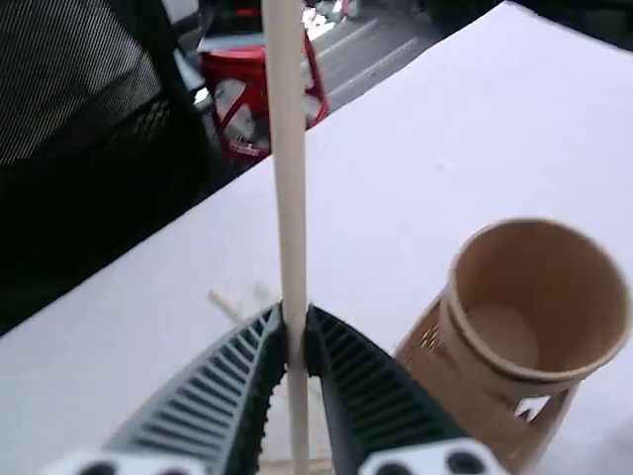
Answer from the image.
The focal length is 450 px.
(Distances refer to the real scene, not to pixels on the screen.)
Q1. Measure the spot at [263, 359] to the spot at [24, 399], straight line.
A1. Straight line: 14.9 in.

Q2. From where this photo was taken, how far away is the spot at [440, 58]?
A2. 20.9 in, roughly.

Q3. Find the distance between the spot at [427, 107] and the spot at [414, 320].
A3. Straight line: 9.7 in.

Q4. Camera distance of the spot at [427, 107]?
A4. Roughly 19.5 in.

